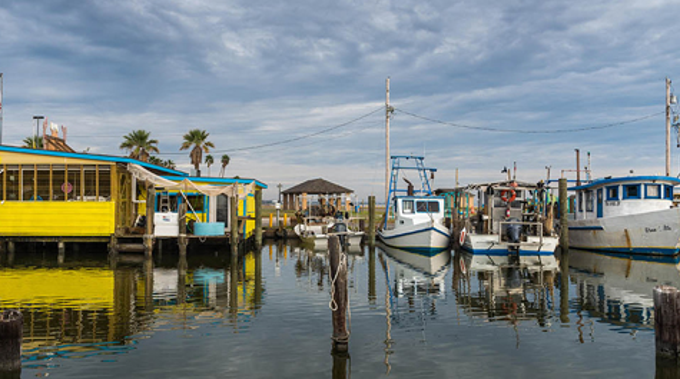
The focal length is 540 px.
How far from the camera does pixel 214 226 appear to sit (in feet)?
83.5

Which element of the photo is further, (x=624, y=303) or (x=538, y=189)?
(x=538, y=189)

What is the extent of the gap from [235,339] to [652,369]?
6.95m

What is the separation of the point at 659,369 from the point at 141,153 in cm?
4162

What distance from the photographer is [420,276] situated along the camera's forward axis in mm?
20333

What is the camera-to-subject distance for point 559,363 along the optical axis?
365 inches

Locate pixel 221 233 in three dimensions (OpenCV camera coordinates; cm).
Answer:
(-569, 212, 2543)

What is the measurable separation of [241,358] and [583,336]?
6784 mm

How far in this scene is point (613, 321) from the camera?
12738 millimetres

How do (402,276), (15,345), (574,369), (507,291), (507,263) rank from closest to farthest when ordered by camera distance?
(15,345), (574,369), (507,291), (402,276), (507,263)

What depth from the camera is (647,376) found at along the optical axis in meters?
8.67

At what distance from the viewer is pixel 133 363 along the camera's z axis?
840cm

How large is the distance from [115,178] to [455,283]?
1593 centimetres

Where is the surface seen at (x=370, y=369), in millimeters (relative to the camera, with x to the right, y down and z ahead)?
(454, 2842, 8632)

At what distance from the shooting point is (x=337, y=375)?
327 inches

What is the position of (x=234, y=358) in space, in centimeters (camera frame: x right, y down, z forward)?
(-178, 283, 896)

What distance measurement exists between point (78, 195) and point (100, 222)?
1.90 metres

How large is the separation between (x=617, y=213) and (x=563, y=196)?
2938mm

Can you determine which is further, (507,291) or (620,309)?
(507,291)

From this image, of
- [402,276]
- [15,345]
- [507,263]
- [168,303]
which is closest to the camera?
[15,345]

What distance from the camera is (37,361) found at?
27.4 feet

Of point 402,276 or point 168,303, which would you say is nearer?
point 168,303

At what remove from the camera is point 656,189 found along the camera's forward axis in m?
28.7
